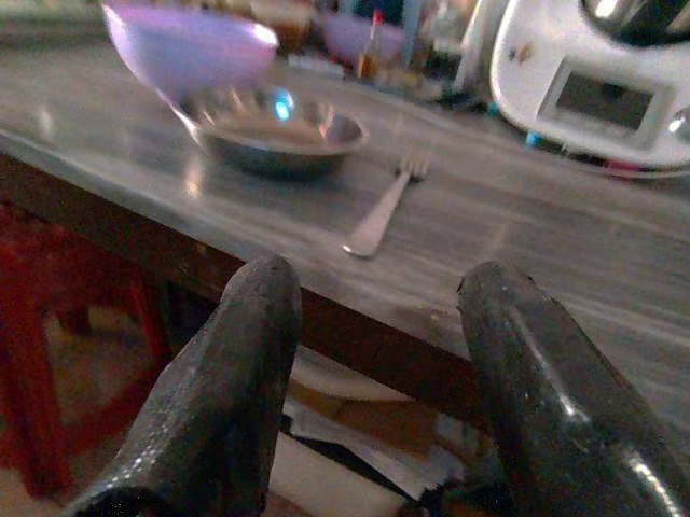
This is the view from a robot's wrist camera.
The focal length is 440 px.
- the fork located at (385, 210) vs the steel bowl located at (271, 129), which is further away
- The steel bowl is further away.
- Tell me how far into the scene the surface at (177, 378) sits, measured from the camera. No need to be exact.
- The surface at (177, 378) sits about 6 centimeters away.
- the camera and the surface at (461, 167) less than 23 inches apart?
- Yes
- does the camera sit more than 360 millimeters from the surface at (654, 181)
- Yes
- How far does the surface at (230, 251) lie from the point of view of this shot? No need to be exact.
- Its depth is about 23 centimeters.
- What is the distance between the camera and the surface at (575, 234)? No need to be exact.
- Somewhere near 30 centimeters.
